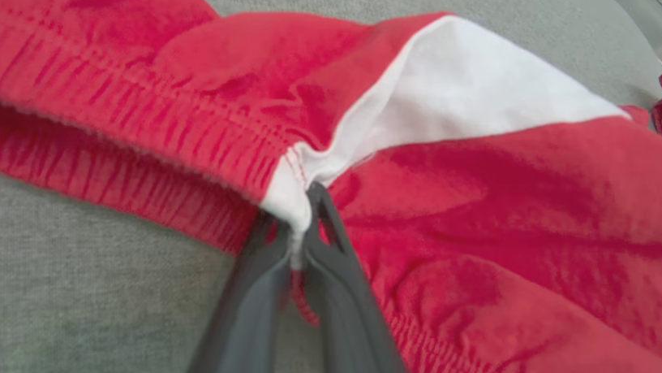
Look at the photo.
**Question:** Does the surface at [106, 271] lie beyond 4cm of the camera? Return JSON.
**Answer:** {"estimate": true}

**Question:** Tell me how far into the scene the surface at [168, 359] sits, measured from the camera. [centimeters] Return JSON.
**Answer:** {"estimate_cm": 9.9}

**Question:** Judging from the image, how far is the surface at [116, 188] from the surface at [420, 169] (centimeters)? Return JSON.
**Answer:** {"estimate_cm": 8.2}

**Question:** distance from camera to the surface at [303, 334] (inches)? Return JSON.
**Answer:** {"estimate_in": 4.8}

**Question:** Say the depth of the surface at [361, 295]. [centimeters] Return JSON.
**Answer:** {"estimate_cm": 7.2}

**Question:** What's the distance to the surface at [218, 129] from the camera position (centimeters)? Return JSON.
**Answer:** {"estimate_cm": 8.2}

